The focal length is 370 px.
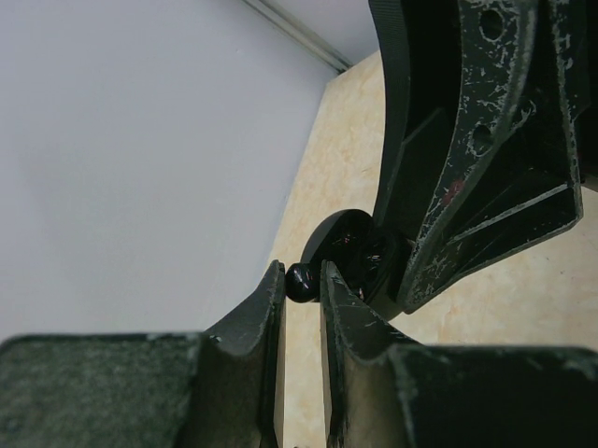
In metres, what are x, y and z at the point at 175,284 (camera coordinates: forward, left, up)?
(0.669, 0.236, -0.110)

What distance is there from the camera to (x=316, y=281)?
141 mm

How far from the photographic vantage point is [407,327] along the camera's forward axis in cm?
40.1

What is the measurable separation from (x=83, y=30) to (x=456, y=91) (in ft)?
2.215

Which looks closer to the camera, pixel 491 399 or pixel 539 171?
pixel 491 399

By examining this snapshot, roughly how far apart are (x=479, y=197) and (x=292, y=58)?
773 mm

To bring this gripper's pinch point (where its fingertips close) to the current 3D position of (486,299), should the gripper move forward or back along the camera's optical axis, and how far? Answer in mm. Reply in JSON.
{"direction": "forward", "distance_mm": 190}

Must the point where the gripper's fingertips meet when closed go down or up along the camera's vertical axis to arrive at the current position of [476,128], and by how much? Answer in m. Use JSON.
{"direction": "up", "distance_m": 0.049}

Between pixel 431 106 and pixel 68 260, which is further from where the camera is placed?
pixel 68 260

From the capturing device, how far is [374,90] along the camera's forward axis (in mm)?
662

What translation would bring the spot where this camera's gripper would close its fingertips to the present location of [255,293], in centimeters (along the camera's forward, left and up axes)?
(-4.0, 1.5, -0.2)

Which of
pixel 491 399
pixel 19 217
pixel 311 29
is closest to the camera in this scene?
pixel 491 399

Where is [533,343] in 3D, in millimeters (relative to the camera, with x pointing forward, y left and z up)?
(33, -21, -11)

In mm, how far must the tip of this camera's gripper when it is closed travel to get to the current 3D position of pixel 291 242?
549

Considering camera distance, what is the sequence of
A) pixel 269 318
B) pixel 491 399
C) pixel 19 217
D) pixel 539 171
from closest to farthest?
pixel 491 399
pixel 269 318
pixel 539 171
pixel 19 217

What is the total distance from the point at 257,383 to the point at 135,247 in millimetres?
647

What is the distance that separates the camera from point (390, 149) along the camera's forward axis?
0.155m

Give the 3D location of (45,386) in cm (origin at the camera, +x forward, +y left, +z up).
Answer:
(3.2, 2.3, -1.4)

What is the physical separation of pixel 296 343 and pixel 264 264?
238 mm

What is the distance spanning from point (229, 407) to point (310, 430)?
47.7 centimetres

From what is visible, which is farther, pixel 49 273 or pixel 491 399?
pixel 49 273

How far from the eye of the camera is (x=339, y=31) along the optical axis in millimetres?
770

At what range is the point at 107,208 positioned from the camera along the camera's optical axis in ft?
2.007

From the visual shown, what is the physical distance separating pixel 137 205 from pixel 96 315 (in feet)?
0.641

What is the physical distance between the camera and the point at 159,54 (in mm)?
661

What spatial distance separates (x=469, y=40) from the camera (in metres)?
0.103

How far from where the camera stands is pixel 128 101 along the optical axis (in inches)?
24.84
